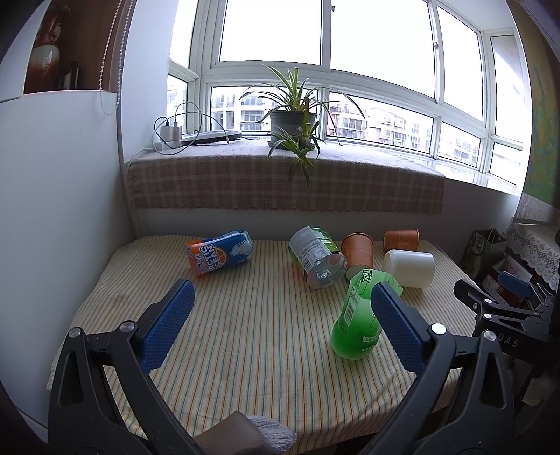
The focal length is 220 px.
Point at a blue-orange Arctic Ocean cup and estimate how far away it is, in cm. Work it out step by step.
Position in the image: (220, 252)
Edge pixels: (217, 236), (224, 267)
Size in the image = √((224 − 217)² + (267 − 236)²) = 32 px
True size ≈ 5.8 cm
Depth = focal length × true size ÷ size in the image = 220 × 5.8 ÷ 32 = 39.9 cm
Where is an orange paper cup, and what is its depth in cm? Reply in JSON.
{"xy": [357, 250], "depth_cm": 39.2}
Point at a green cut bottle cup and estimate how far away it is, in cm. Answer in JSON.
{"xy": [360, 315], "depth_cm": 20.7}
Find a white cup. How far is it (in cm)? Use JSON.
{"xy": [409, 267], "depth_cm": 34.5}
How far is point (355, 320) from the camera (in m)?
0.21
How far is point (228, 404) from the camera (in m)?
0.18
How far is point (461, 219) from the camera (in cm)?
60.5
